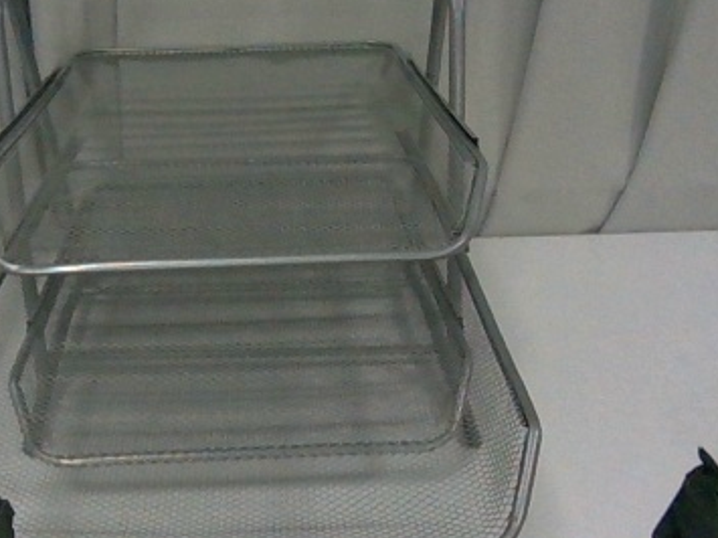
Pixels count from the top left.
(1) Are the camera and pixel (660, 532) more than 5cm apart? Return a boolean.
Solution: True
(2) Looking at this photo, is pixel (591, 516) or pixel (605, 57) farther from where the picture was taken?
Solution: Pixel (605, 57).
(3) In this picture, how far from the camera is pixel (694, 104)?
Solution: 73.6cm.
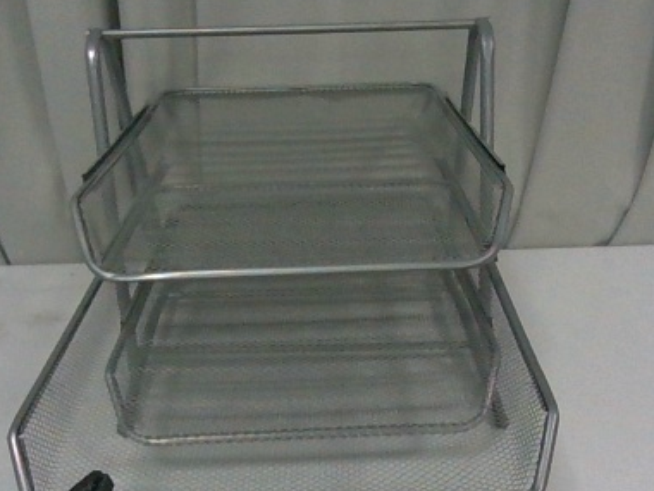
(4) Are the camera and pixel (202, 50) more than 100cm apart? Return a boolean.
Solution: False
(5) Looking at this photo, is pixel (121, 293) or pixel (572, 192) farther from where the picture was taken?
Solution: Pixel (572, 192).
(6) In this picture, how far from the camera is pixel (234, 55)?
Solution: 66.4cm.
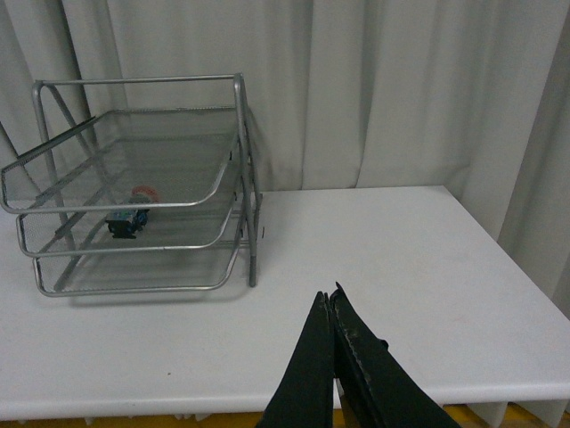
(7) Are the camera and pixel (239, 292) more than 20cm apart? Return a boolean.
Solution: True
(8) Looking at this photo, is pixel (474, 242) or pixel (320, 307) farther from where the picture was taken?
Solution: Pixel (474, 242).
(9) In this picture, how far from the camera is pixel (234, 69)?
Solution: 61.8cm.
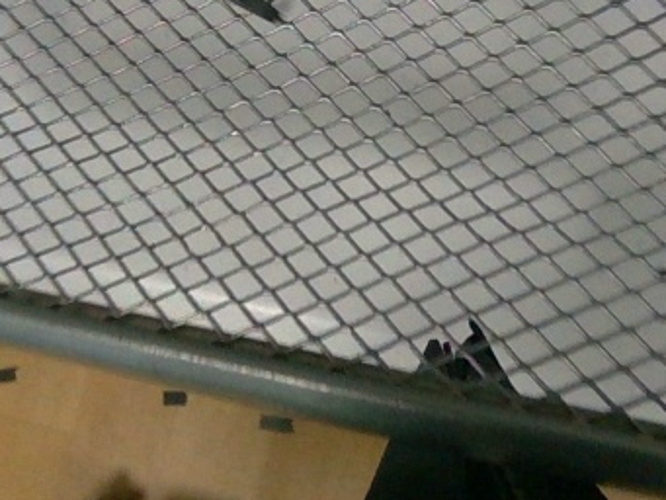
(10) Are the camera and pixel (170, 477) more than 40cm apart? Return a boolean.
Solution: True
(11) Looking at this photo, is pixel (188, 463) or pixel (485, 362) farther from where the picture was taken?
Solution: Pixel (188, 463).
(12) In this picture, how far from the camera is pixel (0, 491)?
Solution: 92.4cm.
